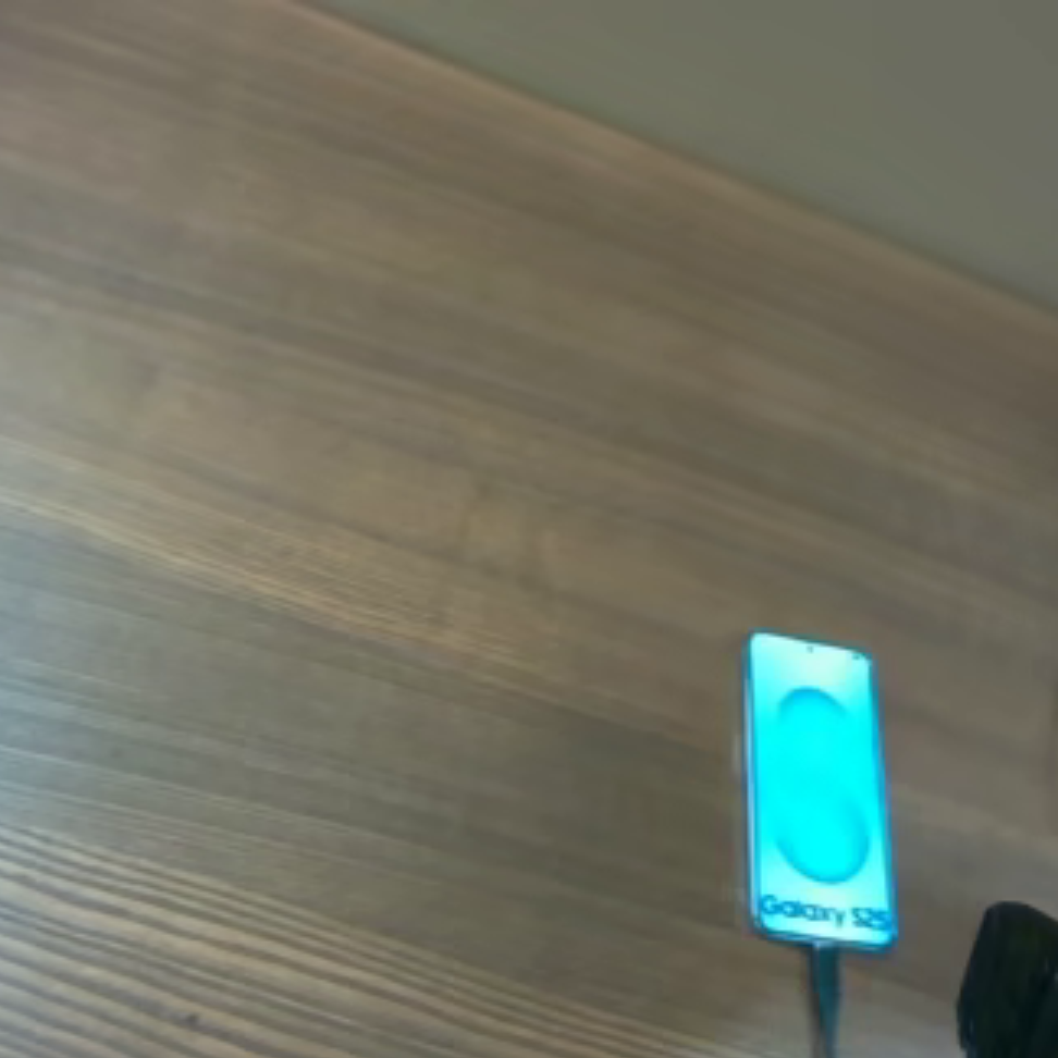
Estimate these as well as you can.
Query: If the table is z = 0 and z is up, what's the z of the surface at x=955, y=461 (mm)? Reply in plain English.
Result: Measured up from the table, the surface at x=955, y=461 is at 0 mm.
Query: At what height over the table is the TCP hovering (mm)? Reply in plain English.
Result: The fingertips are 336 mm off the table.
